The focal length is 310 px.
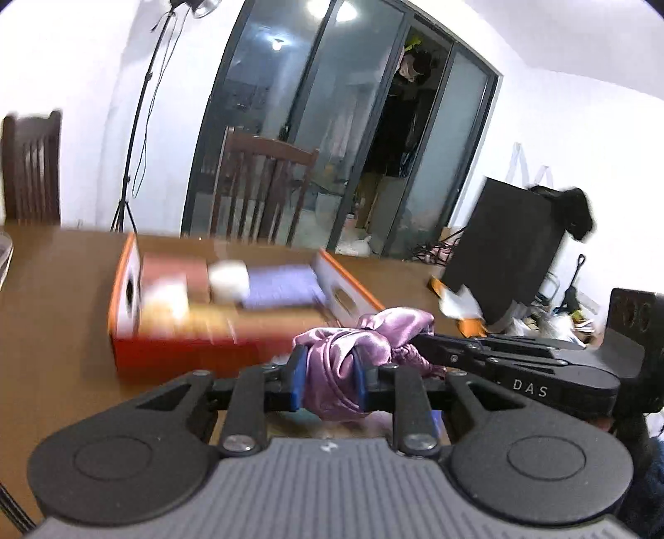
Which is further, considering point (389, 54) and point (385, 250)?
point (385, 250)

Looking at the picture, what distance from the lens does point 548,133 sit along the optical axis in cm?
212.1

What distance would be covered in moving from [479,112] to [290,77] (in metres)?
1.799

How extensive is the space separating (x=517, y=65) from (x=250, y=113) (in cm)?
263.4

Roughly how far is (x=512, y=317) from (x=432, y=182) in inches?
88.48

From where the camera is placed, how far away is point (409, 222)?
271.4 cm

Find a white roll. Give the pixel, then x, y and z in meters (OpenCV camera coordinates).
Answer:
(228, 280), at (-0.142, 0.003, 0.420)

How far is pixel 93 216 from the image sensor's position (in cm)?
140.8

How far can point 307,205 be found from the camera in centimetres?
228.7

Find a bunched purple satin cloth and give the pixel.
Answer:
[361,344]

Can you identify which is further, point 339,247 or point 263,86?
point 339,247

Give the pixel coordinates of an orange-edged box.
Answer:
(133, 290)

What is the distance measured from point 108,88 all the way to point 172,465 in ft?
6.087

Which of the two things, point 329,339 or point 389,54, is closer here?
point 329,339

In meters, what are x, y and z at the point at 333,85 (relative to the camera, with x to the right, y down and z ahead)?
(0.026, -1.322, 1.850)

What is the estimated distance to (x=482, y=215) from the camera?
28.22 inches

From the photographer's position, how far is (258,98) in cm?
171.4

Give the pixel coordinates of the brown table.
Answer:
(62, 298)

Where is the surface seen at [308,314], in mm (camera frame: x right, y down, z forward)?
(-33, 55, 470)

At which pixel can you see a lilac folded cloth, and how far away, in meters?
(282, 286), 0.466 meters

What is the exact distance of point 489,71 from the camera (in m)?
2.141

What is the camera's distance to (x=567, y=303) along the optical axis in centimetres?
185.3
